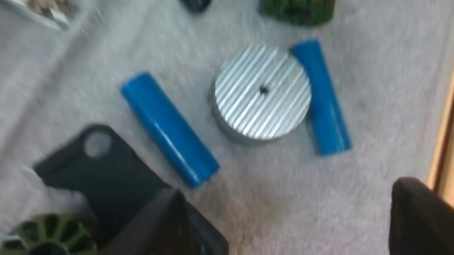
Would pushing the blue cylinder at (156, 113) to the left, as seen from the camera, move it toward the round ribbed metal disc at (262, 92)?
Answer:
No
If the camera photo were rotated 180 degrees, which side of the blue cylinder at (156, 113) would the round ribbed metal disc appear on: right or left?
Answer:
Left
